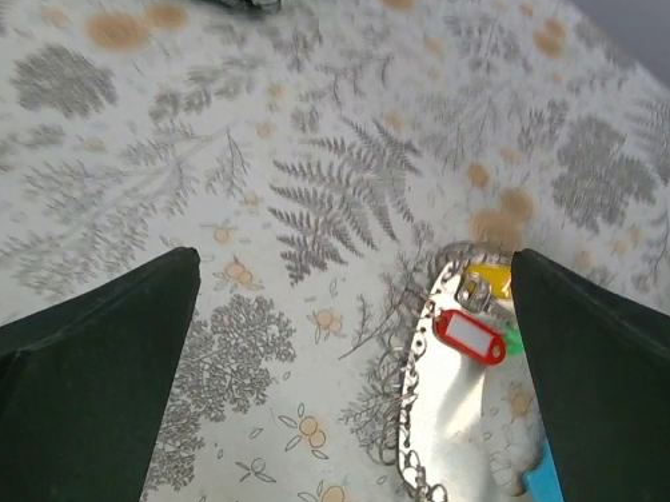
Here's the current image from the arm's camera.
How deep is the red tag relative to the fingertips, in the gripper's pointing direction (inches)? Answer: 2.3 inches
How far across, left or right, is the yellow-tagged key from the jaws (inches)? Answer: 3.7 inches to the right
Tell me the distance between the camera and the yellow-tagged key. Measure in inches. Answer: 13.9 inches
By how much, and which way, is the red tag off to the side of the gripper (inches)? Answer: 2.5 inches to the right
